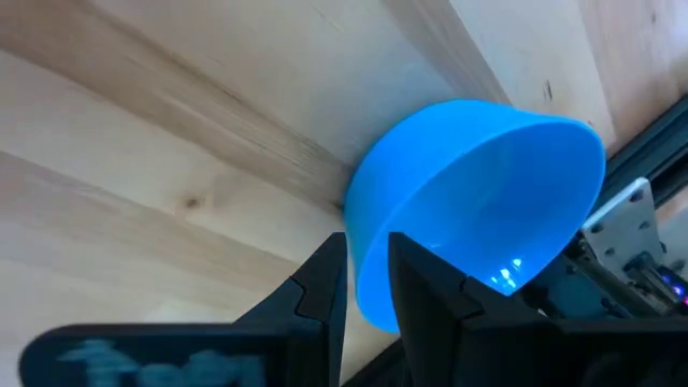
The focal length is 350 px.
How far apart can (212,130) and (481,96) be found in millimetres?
114

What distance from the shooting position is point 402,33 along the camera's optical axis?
0.126 m

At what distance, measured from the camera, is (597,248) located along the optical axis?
25.6cm

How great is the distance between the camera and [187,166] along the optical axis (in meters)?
0.128

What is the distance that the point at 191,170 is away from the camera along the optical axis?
13.0cm

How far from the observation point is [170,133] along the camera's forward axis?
119mm

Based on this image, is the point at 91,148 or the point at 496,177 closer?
the point at 91,148

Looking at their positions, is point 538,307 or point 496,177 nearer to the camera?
point 496,177

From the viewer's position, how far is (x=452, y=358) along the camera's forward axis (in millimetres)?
63

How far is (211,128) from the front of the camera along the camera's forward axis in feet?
0.403

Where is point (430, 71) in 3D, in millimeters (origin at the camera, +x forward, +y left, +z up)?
(139, -35, 48)

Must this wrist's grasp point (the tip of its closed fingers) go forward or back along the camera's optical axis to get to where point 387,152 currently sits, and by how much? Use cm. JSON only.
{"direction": "forward", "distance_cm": 2.8}

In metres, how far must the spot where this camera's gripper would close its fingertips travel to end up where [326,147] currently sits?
0.053

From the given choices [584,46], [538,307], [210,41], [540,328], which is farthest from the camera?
[538,307]

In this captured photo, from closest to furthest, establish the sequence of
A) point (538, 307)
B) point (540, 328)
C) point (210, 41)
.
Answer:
point (540, 328), point (210, 41), point (538, 307)

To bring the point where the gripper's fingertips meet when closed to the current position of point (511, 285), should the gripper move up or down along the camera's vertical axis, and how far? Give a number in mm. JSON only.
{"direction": "down", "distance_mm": 33}

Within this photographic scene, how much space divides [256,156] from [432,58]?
0.078 m

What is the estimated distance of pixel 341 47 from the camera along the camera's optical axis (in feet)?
0.400

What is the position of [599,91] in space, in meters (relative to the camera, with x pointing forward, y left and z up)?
(0.180, -0.133, 0.052)

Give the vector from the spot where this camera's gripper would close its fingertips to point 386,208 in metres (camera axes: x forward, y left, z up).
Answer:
(0.008, -0.004, 0.013)

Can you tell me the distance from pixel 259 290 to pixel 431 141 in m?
0.117

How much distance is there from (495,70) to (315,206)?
98 millimetres

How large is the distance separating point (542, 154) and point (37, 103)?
0.188 meters

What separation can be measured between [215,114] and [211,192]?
33 millimetres

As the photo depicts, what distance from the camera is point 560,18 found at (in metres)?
0.145

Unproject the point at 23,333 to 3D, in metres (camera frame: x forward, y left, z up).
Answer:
(0.148, 0.136, -0.060)
